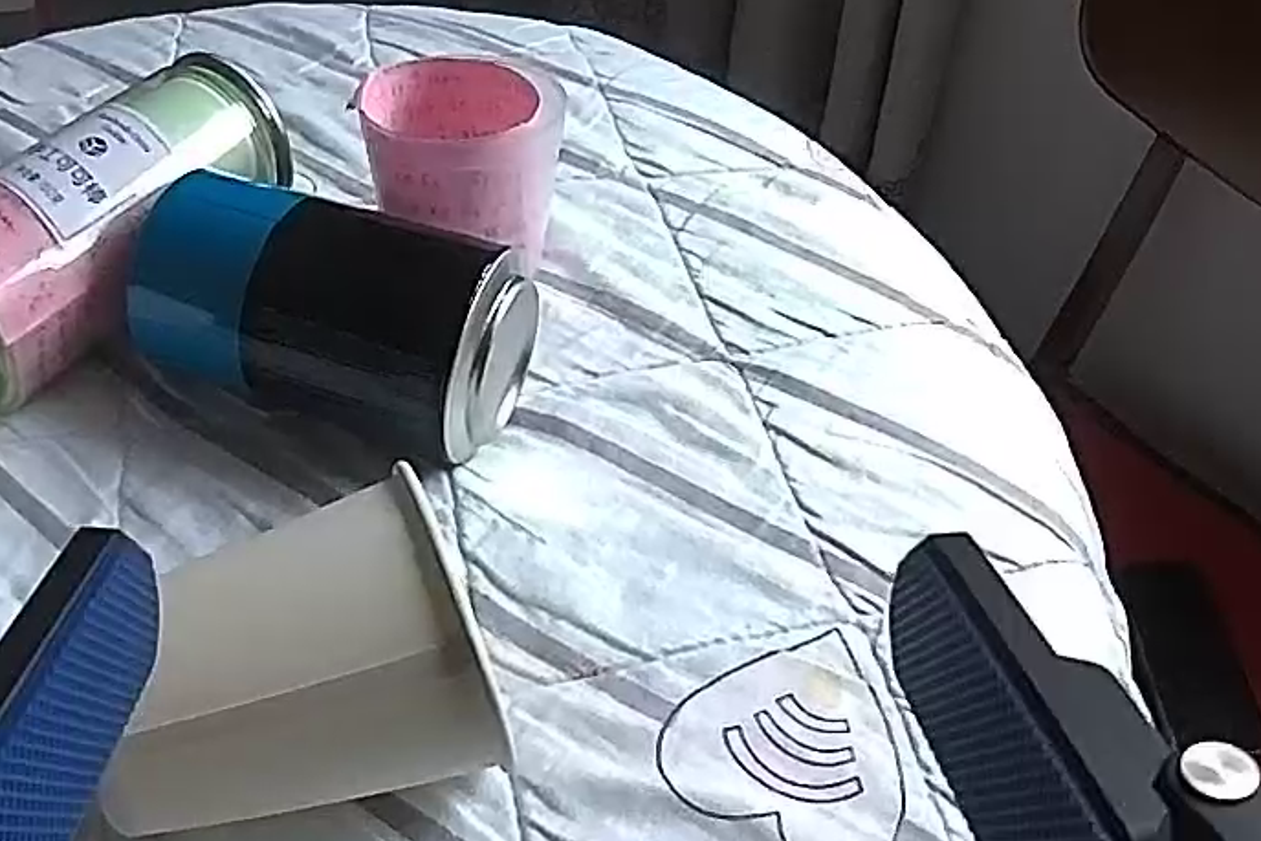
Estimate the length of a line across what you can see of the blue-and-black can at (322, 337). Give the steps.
Real size ≈ 6.1 cm
Endpoints: (302, 411), (358, 209)
Size in pixels = √((358 − 302)² + (411 − 209)²) = 210 px
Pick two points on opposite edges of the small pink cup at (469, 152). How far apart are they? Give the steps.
Real size ≈ 6.3 cm
Endpoints: (364, 134), (553, 167)
Size in pixels = √((553 − 364)² + (167 − 134)²) = 192 px
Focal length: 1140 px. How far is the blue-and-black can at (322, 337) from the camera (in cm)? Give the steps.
Depth = focal length × real size ÷ size in pixels = 1140 × 6.1 ÷ 210 = 33.1 cm
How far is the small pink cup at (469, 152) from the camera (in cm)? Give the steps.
Depth = focal length × real size ÷ size in pixels = 1140 × 6.3 ÷ 192 = 37.4 cm
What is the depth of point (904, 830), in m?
0.236
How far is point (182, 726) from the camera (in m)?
0.204
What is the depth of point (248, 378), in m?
0.329
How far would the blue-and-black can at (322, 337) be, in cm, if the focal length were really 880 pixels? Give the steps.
Depth = focal length × real size ÷ size in pixels = 880 × 6.1 ÷ 210 = 25.6 cm
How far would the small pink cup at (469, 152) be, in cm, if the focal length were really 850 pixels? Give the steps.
Depth = focal length × real size ÷ size in pixels = 850 × 6.3 ÷ 192 = 27.9 cm
